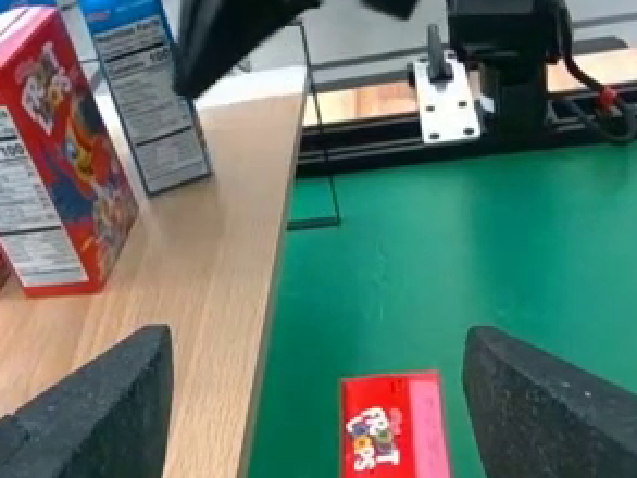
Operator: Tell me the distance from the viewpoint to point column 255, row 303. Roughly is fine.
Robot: Depth: 316 millimetres.
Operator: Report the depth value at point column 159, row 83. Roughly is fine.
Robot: 374 millimetres from the camera.
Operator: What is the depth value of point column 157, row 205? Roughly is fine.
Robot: Close to 395 millimetres.
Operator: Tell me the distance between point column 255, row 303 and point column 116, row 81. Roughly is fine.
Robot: Straight line: 151 millimetres.
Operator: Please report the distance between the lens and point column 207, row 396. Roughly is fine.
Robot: I'd say 276 millimetres.
